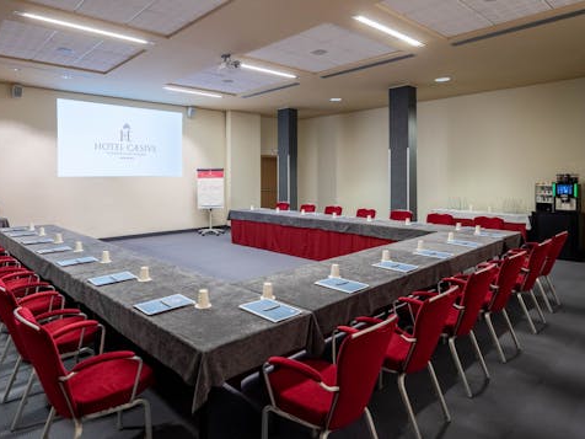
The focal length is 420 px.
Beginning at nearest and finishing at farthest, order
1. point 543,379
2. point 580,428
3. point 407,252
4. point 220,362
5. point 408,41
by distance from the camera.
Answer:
point 220,362 < point 580,428 < point 543,379 < point 407,252 < point 408,41

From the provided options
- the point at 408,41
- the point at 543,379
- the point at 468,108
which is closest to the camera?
the point at 543,379

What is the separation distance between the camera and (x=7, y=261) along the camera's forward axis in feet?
13.2

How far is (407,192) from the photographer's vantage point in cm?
809

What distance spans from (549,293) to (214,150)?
7.94 metres

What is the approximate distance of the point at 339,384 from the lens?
5.56 ft

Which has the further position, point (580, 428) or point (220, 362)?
point (580, 428)

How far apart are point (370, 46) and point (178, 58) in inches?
105

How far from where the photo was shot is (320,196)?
12.3 meters

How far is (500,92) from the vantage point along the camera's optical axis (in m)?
8.70

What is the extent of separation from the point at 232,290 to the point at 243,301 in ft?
0.80

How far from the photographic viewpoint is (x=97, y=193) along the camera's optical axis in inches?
341

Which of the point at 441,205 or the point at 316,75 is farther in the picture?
the point at 441,205

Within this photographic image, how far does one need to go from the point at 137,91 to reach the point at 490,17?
6310 mm

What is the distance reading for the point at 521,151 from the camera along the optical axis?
28.0ft

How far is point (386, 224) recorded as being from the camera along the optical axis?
246 inches

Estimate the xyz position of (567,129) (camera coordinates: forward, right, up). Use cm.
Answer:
(796, 493, 162)

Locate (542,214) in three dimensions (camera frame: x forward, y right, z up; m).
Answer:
(7.56, 4.28, 0.08)

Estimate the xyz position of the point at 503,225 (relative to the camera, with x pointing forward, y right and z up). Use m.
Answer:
(6.92, 3.32, -0.10)

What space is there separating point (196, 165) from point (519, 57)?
23.2 ft

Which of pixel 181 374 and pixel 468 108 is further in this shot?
pixel 468 108

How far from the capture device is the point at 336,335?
9.44 feet

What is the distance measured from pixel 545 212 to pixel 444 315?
6.36 meters
